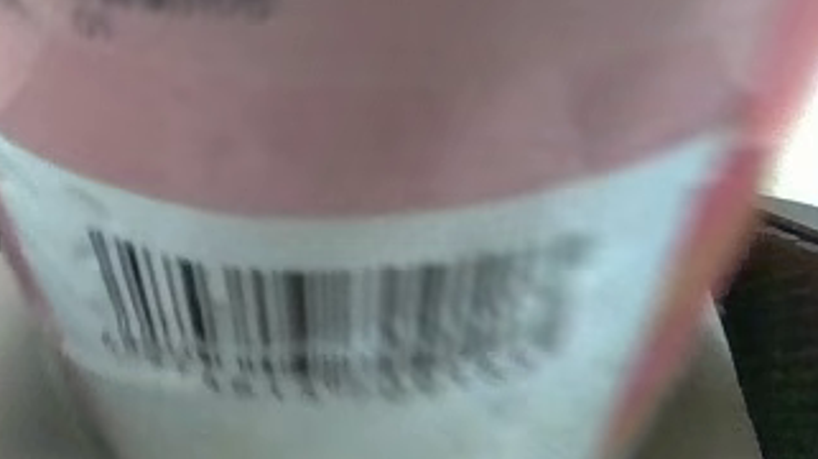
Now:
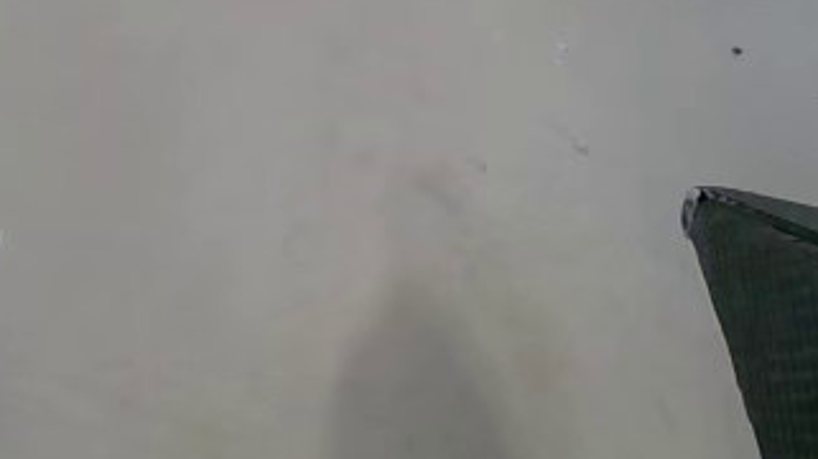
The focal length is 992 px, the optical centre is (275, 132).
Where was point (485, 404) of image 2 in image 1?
out of view
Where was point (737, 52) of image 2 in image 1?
out of view
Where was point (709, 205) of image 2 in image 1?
on the gripper
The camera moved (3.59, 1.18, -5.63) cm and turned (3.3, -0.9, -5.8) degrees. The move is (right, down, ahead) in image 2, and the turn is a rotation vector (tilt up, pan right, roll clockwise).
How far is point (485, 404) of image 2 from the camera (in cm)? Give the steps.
In image 1: out of view, so can't triangulate
Depth by eye ≈ 12.4 cm
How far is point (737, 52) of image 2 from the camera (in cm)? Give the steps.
In image 1: out of view, so can't triangulate
Depth by eye ≈ 17.3 cm
